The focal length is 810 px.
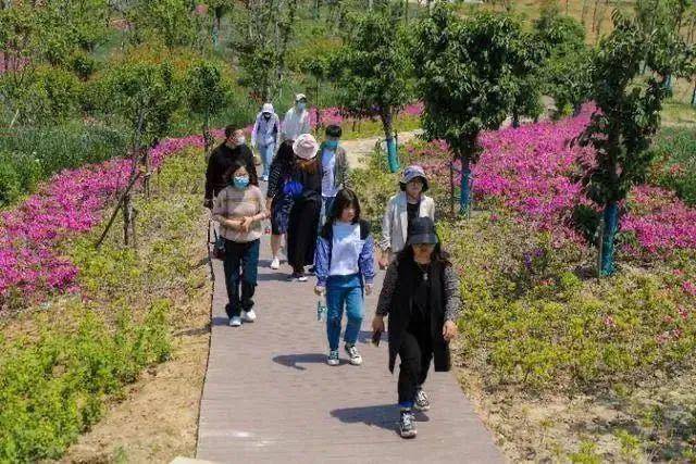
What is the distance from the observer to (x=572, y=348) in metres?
8.80

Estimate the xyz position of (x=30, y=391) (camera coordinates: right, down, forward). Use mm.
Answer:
(-2895, 1460, 7352)

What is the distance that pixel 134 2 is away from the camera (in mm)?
55906

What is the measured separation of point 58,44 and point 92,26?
1984cm

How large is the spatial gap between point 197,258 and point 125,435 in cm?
613

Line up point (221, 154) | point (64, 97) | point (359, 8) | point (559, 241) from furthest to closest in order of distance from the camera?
1. point (359, 8)
2. point (64, 97)
3. point (559, 241)
4. point (221, 154)

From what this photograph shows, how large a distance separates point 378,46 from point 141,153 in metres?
6.77

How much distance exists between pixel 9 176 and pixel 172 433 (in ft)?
43.2

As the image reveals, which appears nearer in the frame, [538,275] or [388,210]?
[388,210]

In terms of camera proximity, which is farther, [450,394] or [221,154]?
[221,154]

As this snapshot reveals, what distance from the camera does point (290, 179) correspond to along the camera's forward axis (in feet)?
33.5

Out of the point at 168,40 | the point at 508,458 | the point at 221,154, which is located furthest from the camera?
the point at 168,40

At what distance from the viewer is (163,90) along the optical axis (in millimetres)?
16344

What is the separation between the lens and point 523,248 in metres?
13.1

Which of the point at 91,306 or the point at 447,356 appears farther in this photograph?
the point at 91,306

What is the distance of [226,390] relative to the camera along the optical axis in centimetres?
737

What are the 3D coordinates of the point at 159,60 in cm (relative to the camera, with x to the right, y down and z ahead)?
(-779, -710, 3325)

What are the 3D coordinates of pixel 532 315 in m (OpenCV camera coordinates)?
(2.20, 1.00, 9.62)

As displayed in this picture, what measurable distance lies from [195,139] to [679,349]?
2013 centimetres

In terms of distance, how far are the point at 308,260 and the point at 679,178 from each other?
10.3m

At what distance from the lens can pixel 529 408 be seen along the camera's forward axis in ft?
24.5

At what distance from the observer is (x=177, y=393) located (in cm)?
746

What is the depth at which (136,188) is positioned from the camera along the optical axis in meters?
18.7
